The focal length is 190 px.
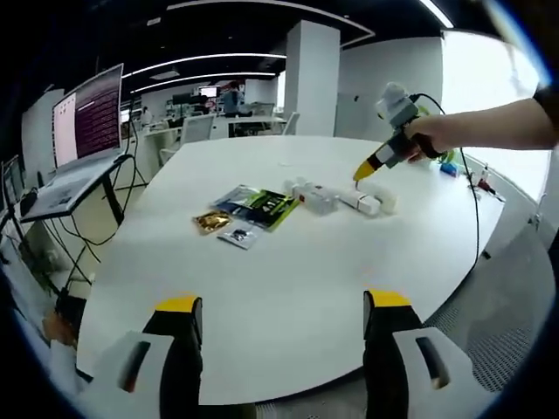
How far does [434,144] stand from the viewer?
0.217 meters

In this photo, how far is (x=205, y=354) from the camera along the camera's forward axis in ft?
0.440

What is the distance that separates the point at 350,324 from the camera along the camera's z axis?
173 millimetres

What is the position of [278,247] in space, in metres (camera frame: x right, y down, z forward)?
(-0.007, 0.059, 0.283)

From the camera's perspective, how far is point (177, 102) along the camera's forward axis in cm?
418.1

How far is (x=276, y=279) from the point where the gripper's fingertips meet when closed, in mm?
114

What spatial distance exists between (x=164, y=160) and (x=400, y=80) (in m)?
3.516

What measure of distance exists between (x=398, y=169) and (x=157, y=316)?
893 millimetres

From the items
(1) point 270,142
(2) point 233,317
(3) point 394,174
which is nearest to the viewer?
(2) point 233,317

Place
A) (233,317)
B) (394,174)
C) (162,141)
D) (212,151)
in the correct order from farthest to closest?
(162,141)
(212,151)
(394,174)
(233,317)

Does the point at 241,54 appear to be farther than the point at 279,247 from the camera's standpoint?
Yes

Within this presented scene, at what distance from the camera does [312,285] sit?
0.734ft

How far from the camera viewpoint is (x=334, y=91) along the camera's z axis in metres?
2.626

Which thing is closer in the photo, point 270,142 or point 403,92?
point 403,92

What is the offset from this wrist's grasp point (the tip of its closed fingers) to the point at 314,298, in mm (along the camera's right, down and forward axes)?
(42, 60, 82)

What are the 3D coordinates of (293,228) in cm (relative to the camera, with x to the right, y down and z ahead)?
(1.9, 3.3, 32.5)

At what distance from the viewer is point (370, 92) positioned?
2.615 meters

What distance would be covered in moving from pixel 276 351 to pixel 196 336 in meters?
0.121

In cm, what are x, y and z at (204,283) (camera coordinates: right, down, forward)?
(-10.3, 9.8, 21.6)

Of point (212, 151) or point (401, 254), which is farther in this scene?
point (212, 151)

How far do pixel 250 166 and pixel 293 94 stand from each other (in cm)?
271.5

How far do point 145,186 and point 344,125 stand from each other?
3895 millimetres

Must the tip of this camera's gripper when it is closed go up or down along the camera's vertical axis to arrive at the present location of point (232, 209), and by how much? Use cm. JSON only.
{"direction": "up", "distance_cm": 5.1}

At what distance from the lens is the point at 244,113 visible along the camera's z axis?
286.3 centimetres

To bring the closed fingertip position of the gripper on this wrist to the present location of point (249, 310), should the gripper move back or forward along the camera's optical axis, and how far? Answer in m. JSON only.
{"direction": "forward", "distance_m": 0.065}

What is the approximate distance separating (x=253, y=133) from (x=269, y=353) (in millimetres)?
3582

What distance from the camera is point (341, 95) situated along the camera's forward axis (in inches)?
133.35
